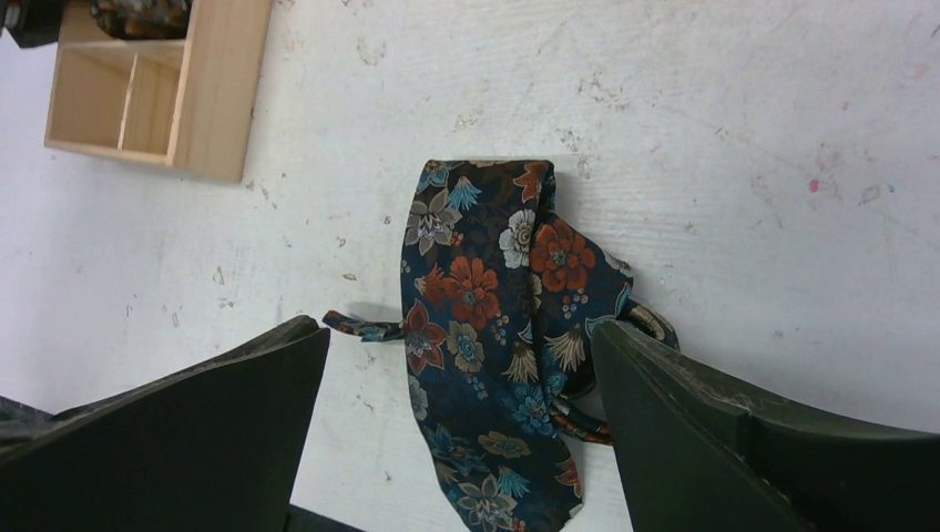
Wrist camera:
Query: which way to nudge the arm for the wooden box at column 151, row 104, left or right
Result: Left
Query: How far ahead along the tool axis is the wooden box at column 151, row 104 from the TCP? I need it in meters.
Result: About 0.242 m
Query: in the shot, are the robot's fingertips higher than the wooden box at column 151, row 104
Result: No
